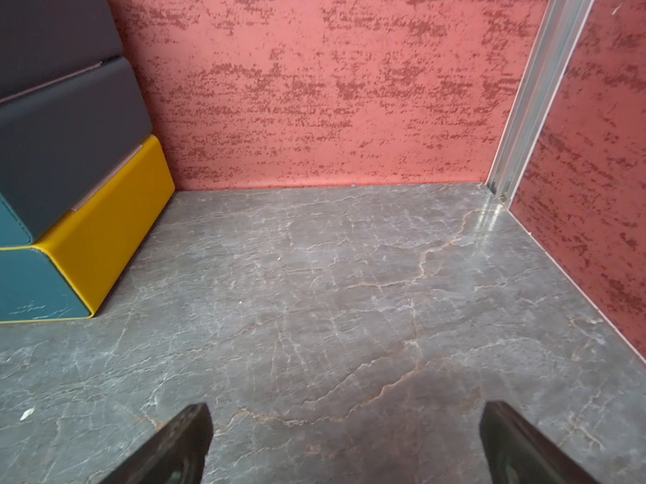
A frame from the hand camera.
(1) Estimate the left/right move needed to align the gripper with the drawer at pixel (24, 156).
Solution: left: 20.9 cm
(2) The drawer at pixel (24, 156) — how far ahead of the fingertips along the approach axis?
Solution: roughly 13.2 cm
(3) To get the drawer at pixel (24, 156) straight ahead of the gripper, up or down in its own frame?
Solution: up
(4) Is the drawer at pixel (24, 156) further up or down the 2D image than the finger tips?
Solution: up
